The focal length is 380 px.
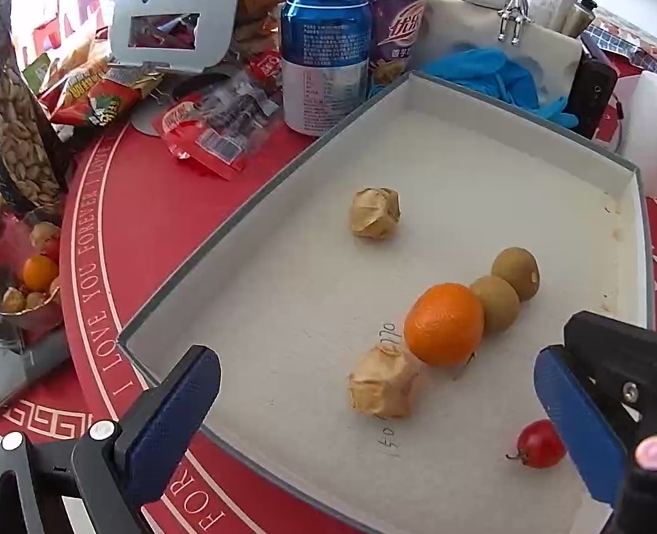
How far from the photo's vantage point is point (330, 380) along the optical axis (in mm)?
158

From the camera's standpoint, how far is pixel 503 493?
122 mm

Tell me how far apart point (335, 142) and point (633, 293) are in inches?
7.93

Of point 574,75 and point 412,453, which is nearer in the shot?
point 412,453

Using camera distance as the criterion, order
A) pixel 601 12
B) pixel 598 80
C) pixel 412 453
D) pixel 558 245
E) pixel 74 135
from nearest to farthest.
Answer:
1. pixel 412 453
2. pixel 558 245
3. pixel 598 80
4. pixel 74 135
5. pixel 601 12

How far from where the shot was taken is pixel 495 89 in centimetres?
26.0

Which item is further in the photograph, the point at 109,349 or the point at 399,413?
the point at 109,349

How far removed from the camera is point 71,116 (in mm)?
266

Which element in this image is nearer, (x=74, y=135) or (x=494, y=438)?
(x=494, y=438)

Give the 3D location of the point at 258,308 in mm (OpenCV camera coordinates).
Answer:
(-34, 20, 180)

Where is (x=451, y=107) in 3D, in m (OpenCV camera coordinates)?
(0.098, -0.129, 0.274)

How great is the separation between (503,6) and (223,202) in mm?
272

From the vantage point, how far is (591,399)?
67 mm

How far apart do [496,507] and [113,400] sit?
17.4 cm

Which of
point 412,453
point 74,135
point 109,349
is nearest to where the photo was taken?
point 412,453

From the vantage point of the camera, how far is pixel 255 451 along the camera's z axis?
0.14 metres

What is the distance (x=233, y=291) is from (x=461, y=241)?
5.07 inches

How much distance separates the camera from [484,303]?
15.5cm

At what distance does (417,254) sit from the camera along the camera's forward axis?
200 millimetres

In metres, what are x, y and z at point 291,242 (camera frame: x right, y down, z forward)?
(-0.021, -0.013, 0.206)

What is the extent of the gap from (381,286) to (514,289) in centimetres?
6.6

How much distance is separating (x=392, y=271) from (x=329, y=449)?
0.10 meters

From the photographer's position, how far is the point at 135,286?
192 mm
